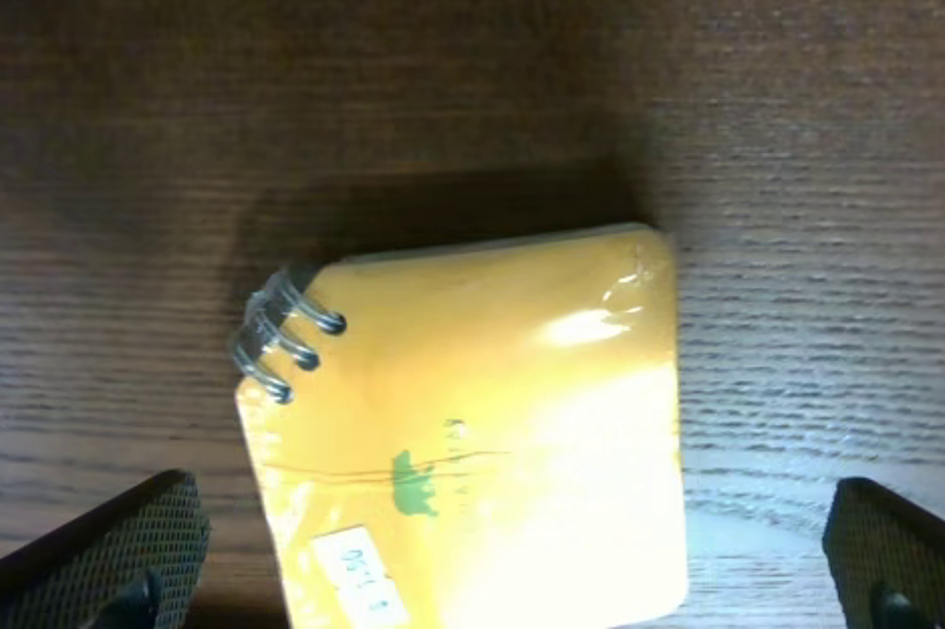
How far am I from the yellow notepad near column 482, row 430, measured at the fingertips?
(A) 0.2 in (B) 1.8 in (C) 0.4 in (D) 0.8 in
D
